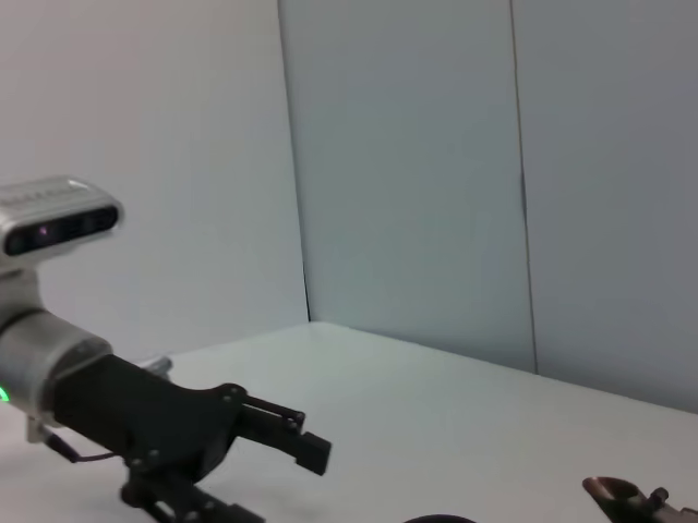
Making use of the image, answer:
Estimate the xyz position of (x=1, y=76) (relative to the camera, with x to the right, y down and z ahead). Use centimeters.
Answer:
(-37.3, -19.7, 70.2)

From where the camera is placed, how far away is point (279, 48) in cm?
89.4

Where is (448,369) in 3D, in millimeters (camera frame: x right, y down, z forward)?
(96, 111, 686)

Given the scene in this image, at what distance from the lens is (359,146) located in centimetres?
81.9

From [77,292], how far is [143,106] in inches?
9.18

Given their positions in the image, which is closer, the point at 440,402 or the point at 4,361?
the point at 4,361

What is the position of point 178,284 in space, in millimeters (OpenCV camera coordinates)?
(-226, 28, 842)

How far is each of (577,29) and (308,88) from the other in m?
0.392

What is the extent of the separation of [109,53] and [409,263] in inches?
16.66

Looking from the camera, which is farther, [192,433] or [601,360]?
[601,360]

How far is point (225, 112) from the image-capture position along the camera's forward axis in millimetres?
856

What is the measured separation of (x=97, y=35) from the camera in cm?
75.5

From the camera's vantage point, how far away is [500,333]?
2.324 ft

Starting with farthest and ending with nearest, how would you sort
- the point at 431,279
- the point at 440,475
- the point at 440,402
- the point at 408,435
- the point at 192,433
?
the point at 431,279 → the point at 440,402 → the point at 408,435 → the point at 440,475 → the point at 192,433

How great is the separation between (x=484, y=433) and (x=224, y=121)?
535 mm

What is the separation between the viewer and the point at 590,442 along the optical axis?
0.490 m

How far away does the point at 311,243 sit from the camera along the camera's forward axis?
0.936 meters

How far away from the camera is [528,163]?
0.639 meters

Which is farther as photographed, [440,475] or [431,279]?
[431,279]

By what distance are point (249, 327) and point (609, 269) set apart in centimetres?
49.5

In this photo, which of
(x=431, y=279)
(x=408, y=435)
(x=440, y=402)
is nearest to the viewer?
(x=408, y=435)

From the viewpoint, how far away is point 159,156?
2.661 feet

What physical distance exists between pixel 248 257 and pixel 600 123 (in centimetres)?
49.5
